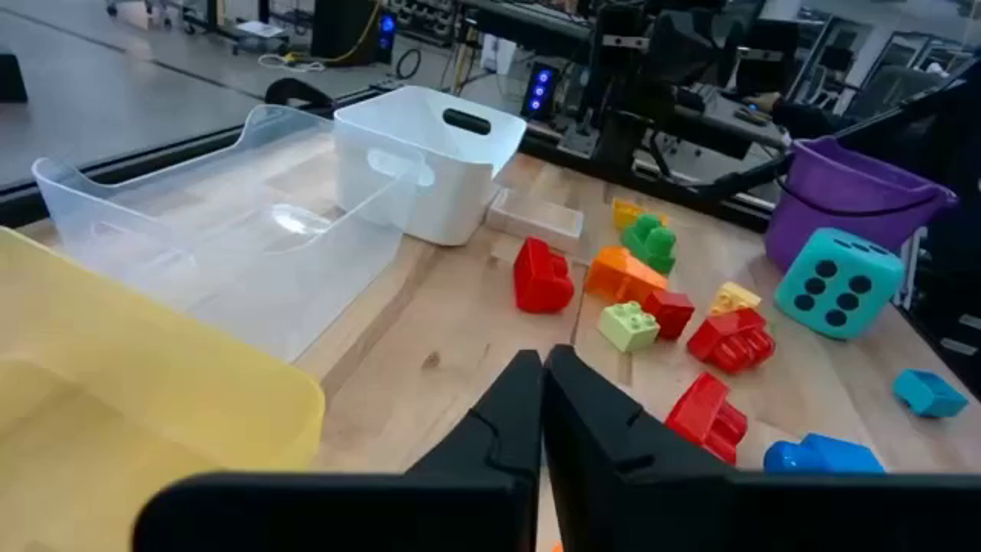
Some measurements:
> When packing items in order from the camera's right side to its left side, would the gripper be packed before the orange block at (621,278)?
no
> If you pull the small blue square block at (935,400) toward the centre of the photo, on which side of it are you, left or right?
left
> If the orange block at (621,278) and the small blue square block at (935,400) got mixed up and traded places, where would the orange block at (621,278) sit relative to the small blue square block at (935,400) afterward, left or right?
right
